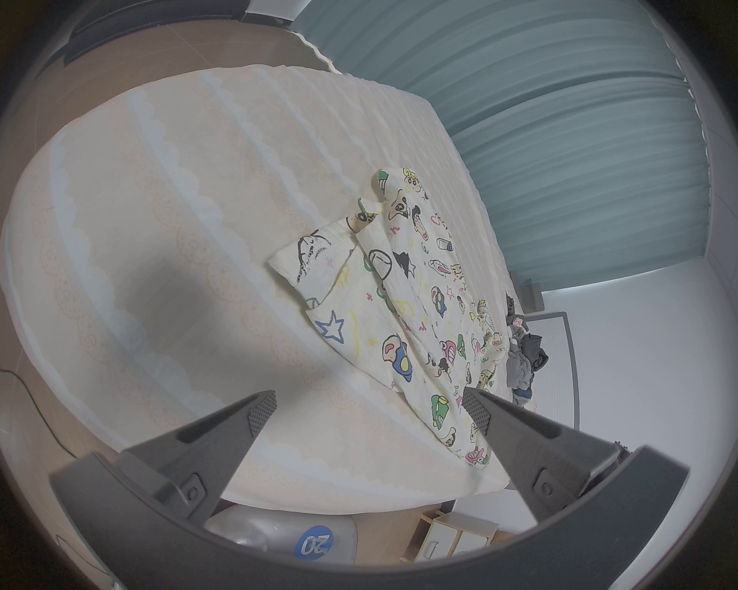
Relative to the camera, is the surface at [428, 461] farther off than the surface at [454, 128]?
no
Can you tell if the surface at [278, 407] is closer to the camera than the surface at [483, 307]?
yes
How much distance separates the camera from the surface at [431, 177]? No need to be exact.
approx. 17 in
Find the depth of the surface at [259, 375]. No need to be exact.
approx. 4 in
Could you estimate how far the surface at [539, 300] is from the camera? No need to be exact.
approx. 66 in
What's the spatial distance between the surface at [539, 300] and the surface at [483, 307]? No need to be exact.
approx. 75 in
